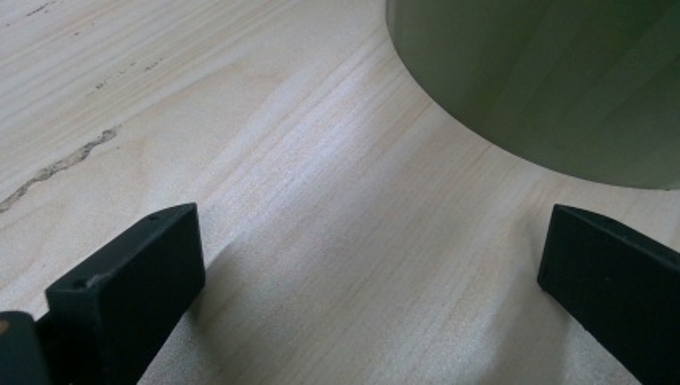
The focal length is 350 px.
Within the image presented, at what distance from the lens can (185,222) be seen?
0.07 m

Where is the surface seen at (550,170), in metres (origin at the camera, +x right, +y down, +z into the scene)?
(0.068, -0.007, 0.112)

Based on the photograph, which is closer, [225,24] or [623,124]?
[623,124]

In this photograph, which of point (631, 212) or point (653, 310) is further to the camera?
point (631, 212)

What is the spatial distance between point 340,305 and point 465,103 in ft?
0.24

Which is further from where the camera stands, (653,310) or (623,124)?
(623,124)

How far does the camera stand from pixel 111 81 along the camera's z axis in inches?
5.08

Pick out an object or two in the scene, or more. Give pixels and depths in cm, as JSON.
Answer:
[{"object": "wall", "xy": [554, 79], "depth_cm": 8.6}]

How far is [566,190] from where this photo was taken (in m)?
0.11

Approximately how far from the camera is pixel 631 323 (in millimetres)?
64

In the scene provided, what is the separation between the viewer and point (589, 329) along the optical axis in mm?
73

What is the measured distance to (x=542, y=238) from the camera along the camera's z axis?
10.2 centimetres

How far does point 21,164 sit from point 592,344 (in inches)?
6.96

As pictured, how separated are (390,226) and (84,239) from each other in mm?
90

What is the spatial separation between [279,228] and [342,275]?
2.3cm

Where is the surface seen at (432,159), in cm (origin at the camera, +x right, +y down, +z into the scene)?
(3.0, -1.1, 11.4)

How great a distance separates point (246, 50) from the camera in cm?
13.6

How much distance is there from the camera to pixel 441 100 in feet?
0.40
